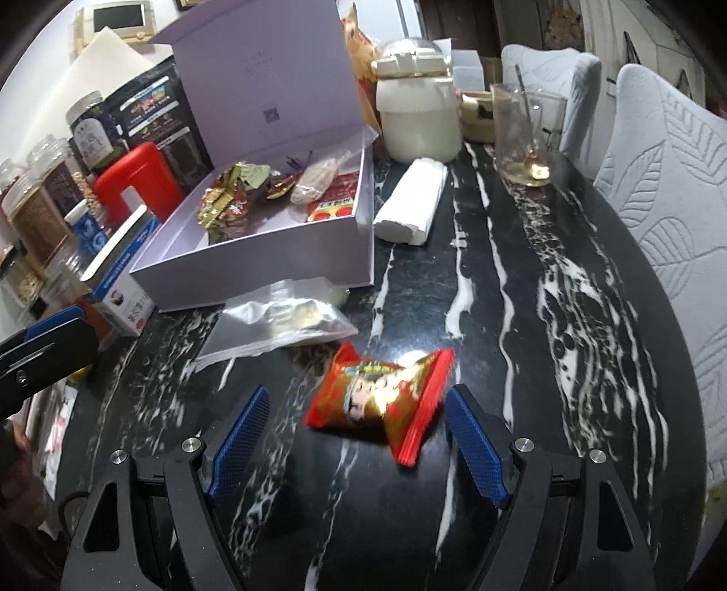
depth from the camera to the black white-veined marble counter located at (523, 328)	15.2 cm.
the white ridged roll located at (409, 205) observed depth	21.9 cm.
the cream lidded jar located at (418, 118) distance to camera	24.4 cm.
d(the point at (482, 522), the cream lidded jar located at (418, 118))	34.0 cm.
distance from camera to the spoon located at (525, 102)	17.4 cm.
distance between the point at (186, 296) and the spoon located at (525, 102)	36.6 cm.
